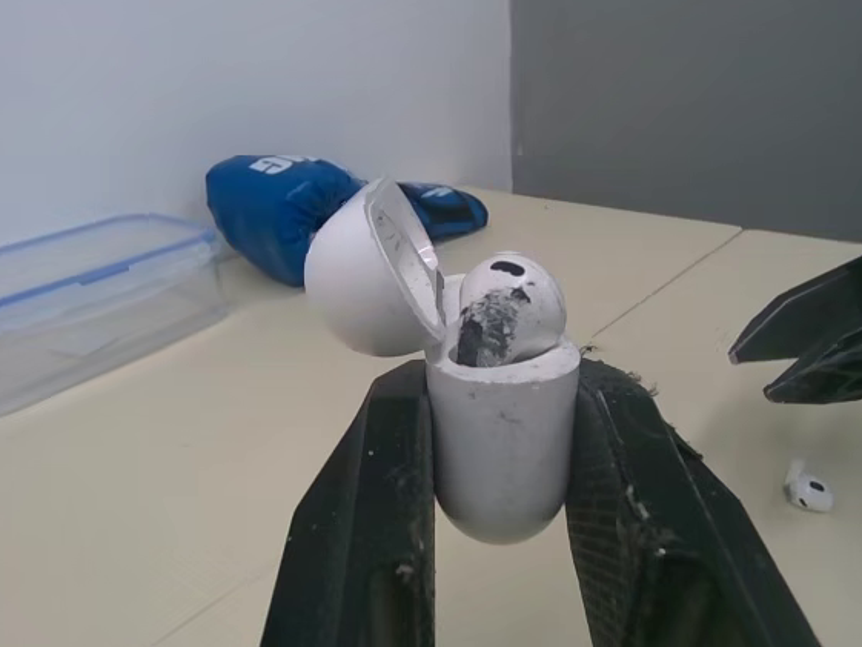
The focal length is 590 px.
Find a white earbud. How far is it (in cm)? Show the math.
Pixel: (807, 492)
Opposite edges: (788, 472), (824, 510)
Apparent span = sqrt((824 - 788)^2 + (510 - 472)^2) = 52 px
Real span ≈ 2.2 cm
Distance from the camera = focal length * real span / apparent span = 590 * 2.2 / 52 = 25.0 cm
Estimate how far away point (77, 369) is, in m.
0.422
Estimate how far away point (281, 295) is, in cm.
54.8
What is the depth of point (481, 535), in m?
0.081
